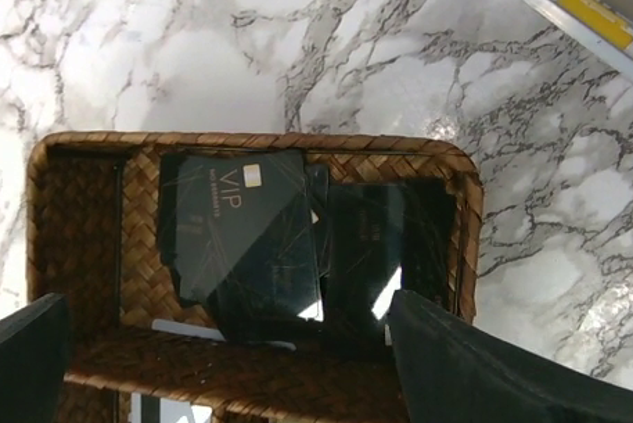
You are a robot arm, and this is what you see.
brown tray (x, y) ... 261,376
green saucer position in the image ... not visible
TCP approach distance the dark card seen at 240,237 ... 104 mm
